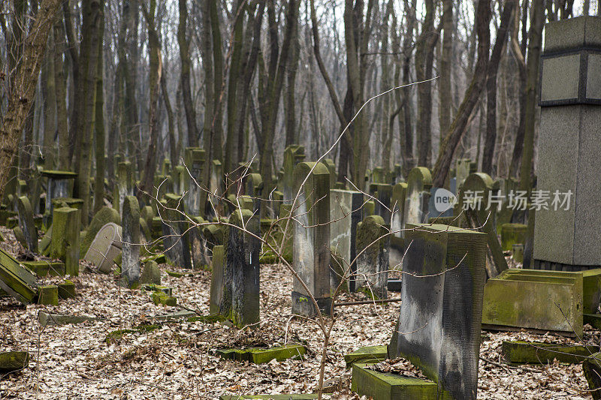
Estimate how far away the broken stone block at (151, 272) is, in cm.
810.9
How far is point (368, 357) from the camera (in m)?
4.922
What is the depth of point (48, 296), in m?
6.508
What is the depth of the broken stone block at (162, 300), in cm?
715.6
